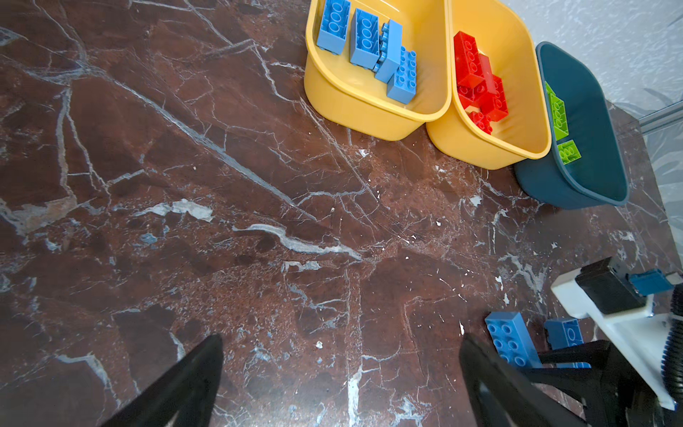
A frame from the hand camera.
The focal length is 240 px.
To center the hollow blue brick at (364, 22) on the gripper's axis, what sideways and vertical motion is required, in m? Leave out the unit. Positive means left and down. (-0.034, -0.151)
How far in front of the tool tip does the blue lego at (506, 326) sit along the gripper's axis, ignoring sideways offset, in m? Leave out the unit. 0.118
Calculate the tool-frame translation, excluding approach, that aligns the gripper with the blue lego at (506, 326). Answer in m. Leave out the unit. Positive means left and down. (-0.183, 0.134)
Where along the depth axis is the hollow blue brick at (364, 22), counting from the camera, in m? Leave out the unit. 0.300
